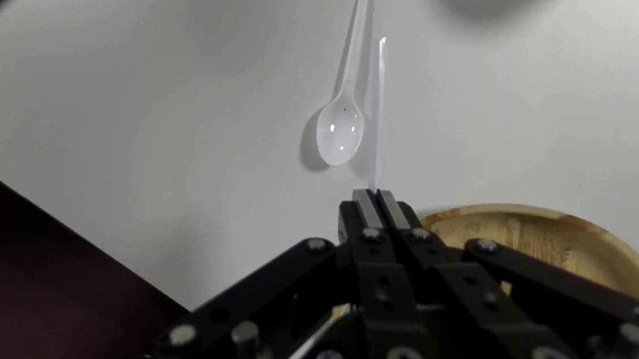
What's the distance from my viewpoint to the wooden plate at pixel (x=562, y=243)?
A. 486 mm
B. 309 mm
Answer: B
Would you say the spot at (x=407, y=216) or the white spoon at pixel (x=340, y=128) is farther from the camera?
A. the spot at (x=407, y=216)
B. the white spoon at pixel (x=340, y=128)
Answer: B
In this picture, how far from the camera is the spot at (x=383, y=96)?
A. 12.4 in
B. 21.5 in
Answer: A
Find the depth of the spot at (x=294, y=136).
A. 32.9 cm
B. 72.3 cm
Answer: A
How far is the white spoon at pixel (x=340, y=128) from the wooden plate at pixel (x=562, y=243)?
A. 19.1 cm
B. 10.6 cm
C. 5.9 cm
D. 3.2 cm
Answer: A
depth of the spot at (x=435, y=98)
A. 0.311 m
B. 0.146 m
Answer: A
